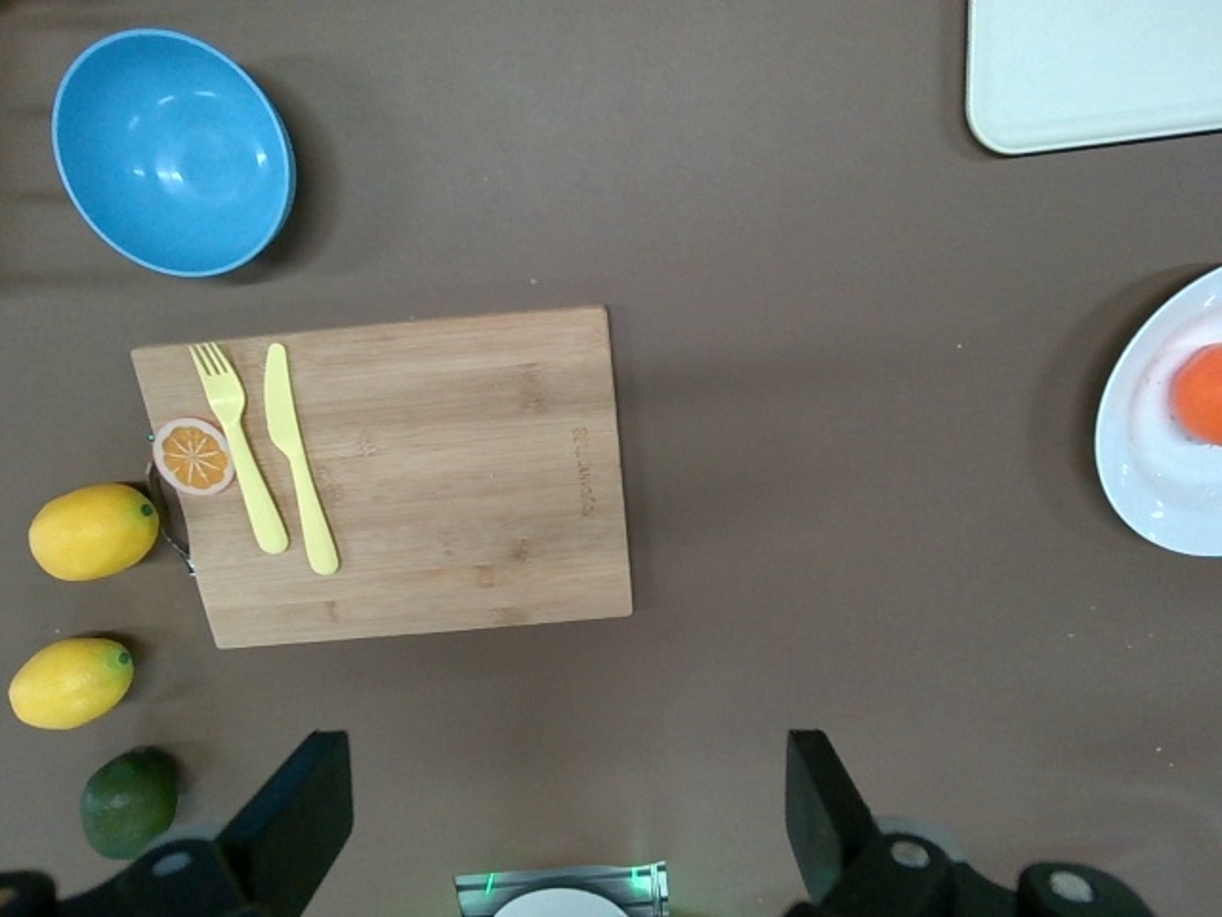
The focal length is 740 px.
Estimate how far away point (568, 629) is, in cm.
59.2
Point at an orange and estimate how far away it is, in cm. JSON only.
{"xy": [193, 457], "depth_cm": 52.4}
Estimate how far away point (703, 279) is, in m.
0.512
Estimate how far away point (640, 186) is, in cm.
49.2
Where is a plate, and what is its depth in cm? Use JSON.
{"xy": [1159, 476], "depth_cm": 55.9}
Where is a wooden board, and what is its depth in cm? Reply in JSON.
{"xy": [464, 438], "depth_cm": 53.1}
